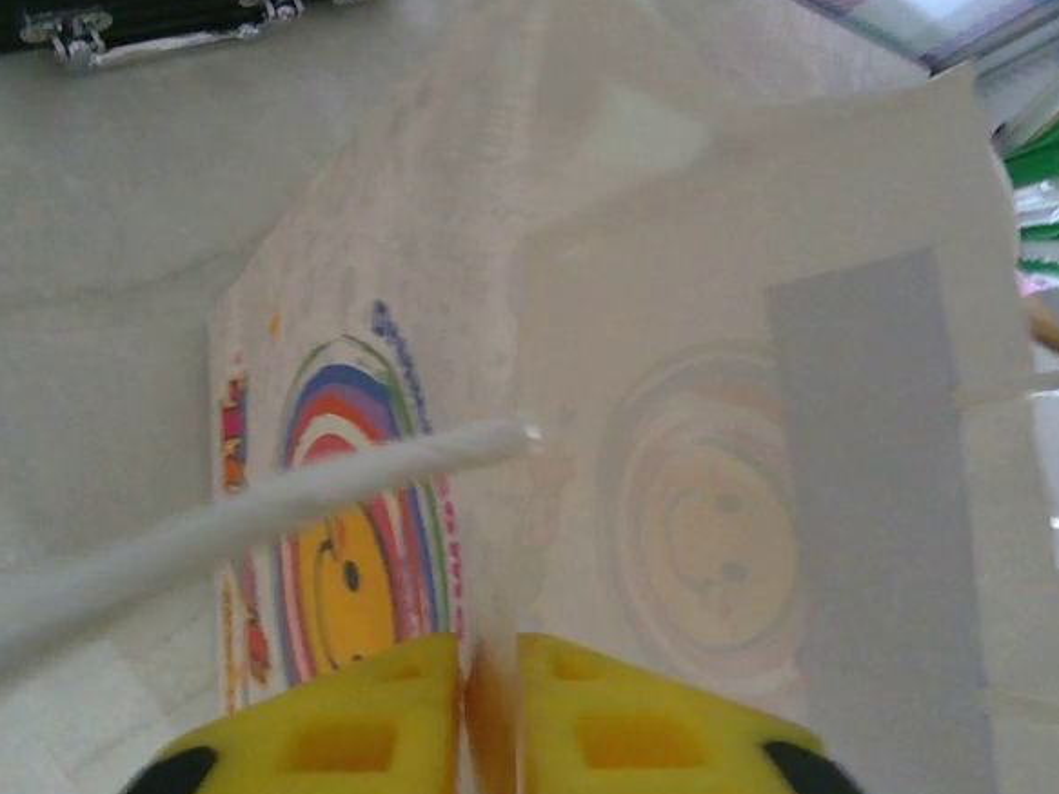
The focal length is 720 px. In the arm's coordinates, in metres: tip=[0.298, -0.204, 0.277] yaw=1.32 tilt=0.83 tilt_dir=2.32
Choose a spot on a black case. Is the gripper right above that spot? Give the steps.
Black case: pixel (84, 9)
Where the gripper would land: (181, 593)
Offset right in the image ≈ -0.063 m
Offset up in the image ≈ 0.233 m
Image right, in the arm's axes = (cos(yaw), sin(yaw)) = (cos(1.32), sin(1.32)) = (0.248, 0.969)
Image up, in the arm's axes = (-sin(yaw), cos(yaw)) = (-0.969, 0.248)
Move = offset right × image right + offset up × image up = -0.063 × (0.248, 0.969) + 0.233 × (-0.969, 0.248) = (-0.241, -0.003) m
Target = tip + move = (0.298, -0.204) + (-0.241, -0.003) = (0.057, -0.207) m
Distance to move = √((-0.241)² + (-0.003)²) = 0.241 m
Lined up (within 0.02 m)? 0.241 ≥ 0.02, so no
